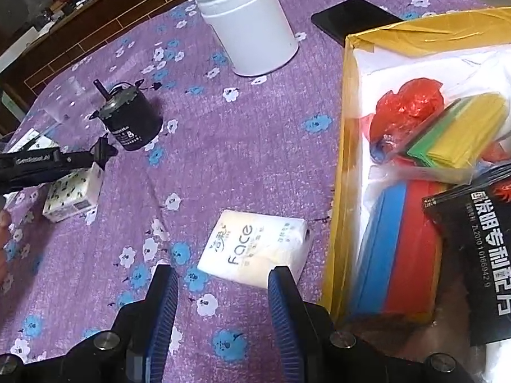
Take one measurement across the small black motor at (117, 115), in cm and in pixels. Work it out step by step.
Physical size ≈ 8.5 cm
Edge pixels: (90, 115), (162, 115)
Apparent size = 162 - 90 = 72 px
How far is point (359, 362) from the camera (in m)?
0.067
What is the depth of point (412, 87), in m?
0.204
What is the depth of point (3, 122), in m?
1.527
